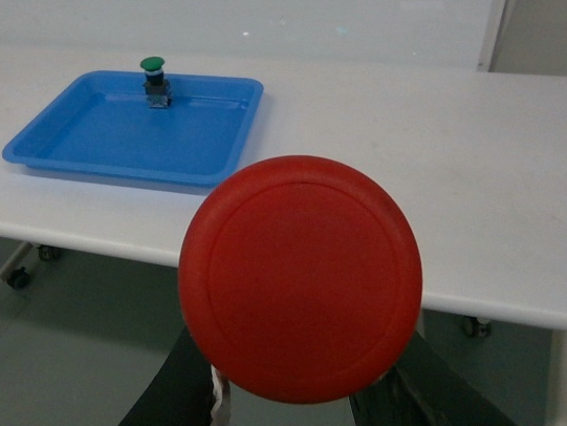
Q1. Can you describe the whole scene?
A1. A large round red object, like a mushroom-shaped button, fills the lower middle of the view, with dark gripper fingers behind it. Beyond it is a white table with a shallow blue tray on the left, and a small dark part with a green round top is at the tray's far edge. The table has casters and stands on a grey-green floor.

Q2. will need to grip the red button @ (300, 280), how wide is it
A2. To grasp the red button @ (300, 280), the gripper must open about 3.7 cm.

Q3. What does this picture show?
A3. It shows a round red object close to the camera in front of a white table that has a blue tray and a small green-topped part on it.

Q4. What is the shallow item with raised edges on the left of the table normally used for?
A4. Holding or carrying small items

